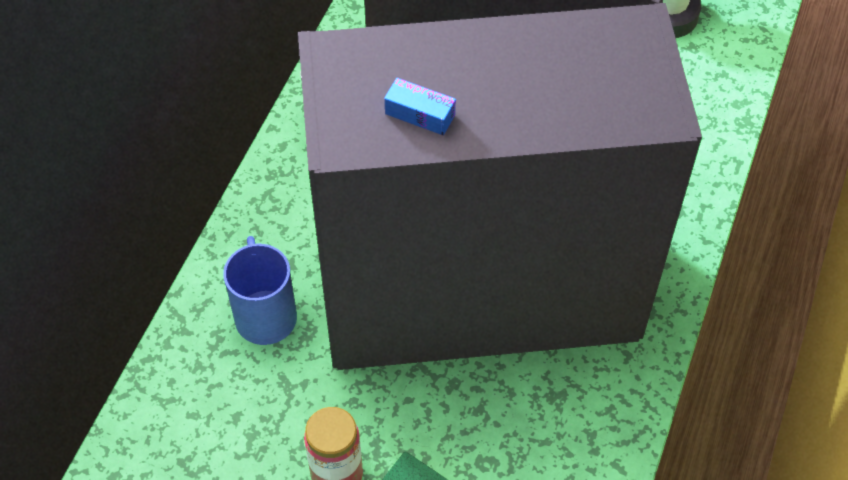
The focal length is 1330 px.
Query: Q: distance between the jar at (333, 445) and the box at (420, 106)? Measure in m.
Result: about 0.40 meters
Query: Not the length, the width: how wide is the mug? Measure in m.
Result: about 0.08 meters
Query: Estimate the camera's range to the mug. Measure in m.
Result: about 1.70 meters
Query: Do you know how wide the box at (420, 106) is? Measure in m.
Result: about 0.04 meters
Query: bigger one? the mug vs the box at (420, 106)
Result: the mug
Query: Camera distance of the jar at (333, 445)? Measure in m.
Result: about 1.47 meters
